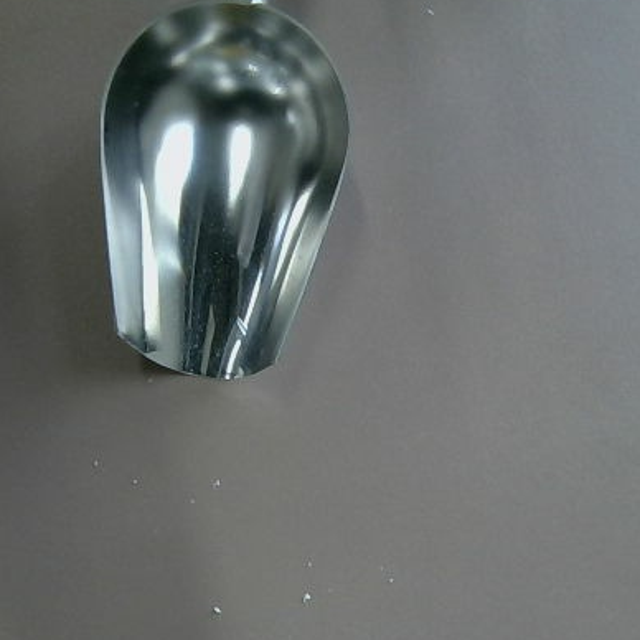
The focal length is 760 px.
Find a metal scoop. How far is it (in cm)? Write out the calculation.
Position in the image: (223, 187)
Edge pixels: (103, 183), (340, 183)
Size in pixels = 340 - 103 = 237 px
Physical size ≈ 9.3 cm
Depth = focal length × physical size / size in pixels = 760 × 9.3 / 237 = 29.8 cm
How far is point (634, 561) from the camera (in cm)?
33.5
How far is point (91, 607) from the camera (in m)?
0.333
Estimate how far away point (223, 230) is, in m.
0.312
